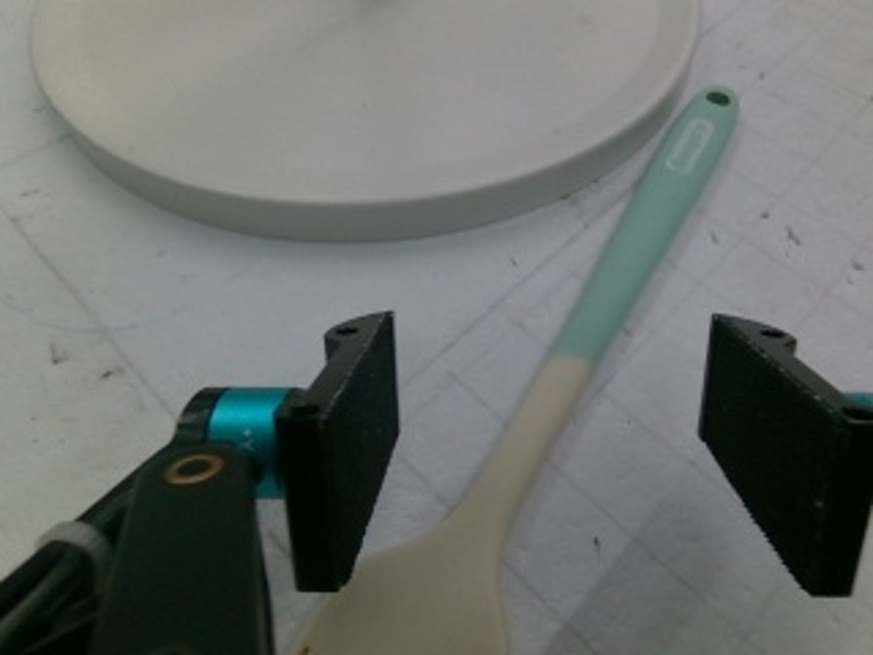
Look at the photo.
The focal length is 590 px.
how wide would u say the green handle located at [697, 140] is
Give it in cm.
1.4
